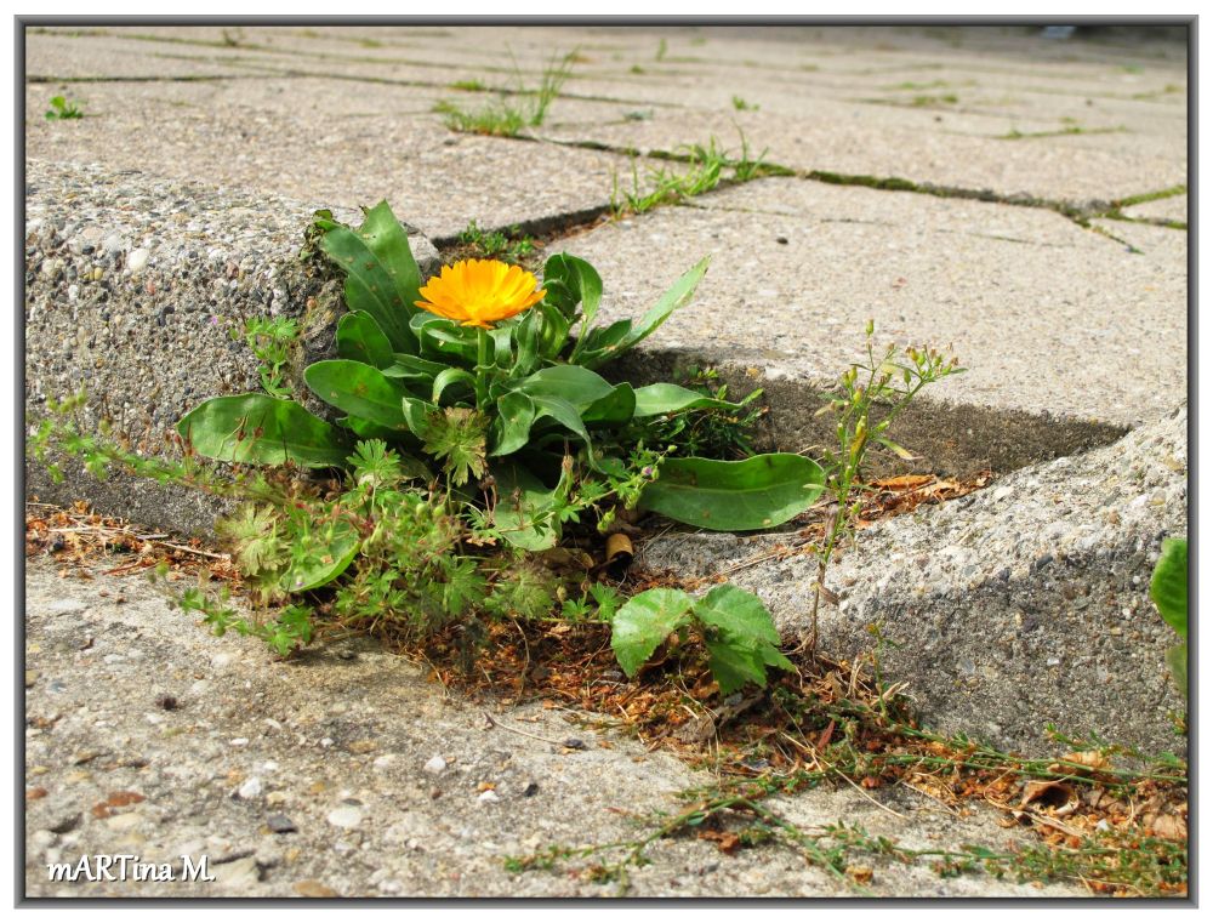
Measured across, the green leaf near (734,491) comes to 2.5 cm.
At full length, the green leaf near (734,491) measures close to 6.7 cm.
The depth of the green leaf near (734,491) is 68.4 cm.
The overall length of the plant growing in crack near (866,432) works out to 11.0 cm.
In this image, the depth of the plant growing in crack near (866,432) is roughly 61.2 cm.
